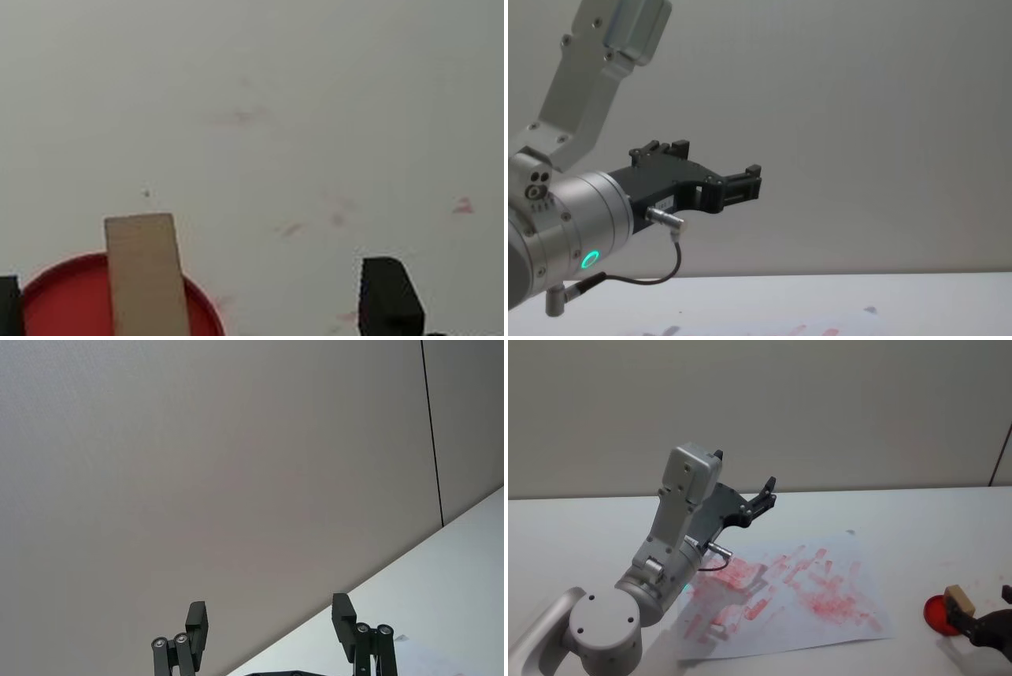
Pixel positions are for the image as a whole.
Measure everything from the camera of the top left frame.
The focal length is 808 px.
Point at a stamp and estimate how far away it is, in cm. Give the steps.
Pixel: (148, 318)
Opposite edges: (116, 327), (187, 320)
Size in pixels = sqrt((187 - 116)^2 + (327 - 320)^2) = 71 px
True size ≈ 1.7 cm
Distance = focal length * true size / size in pixels = 808 * 1.7 / 71 = 19.3 cm
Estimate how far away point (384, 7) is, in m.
0.357
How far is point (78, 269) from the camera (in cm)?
23.9
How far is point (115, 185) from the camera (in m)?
0.280
